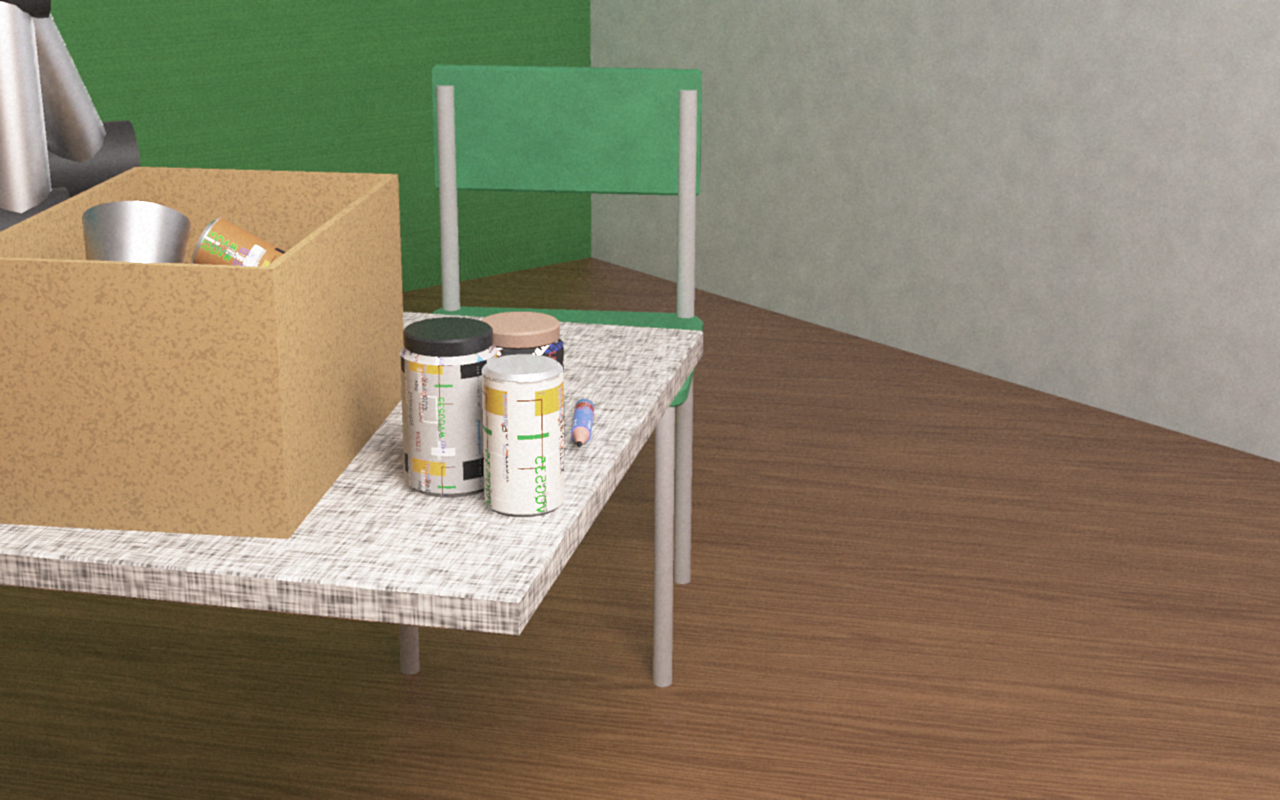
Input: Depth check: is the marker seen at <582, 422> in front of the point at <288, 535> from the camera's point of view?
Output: nope
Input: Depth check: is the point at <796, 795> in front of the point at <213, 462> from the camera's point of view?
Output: nope
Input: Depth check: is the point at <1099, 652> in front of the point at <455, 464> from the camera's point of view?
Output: nope
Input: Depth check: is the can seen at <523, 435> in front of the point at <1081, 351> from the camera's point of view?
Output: yep
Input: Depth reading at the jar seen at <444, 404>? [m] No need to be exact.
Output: 1.5 m
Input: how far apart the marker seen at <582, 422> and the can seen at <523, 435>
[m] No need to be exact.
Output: 0.2 m
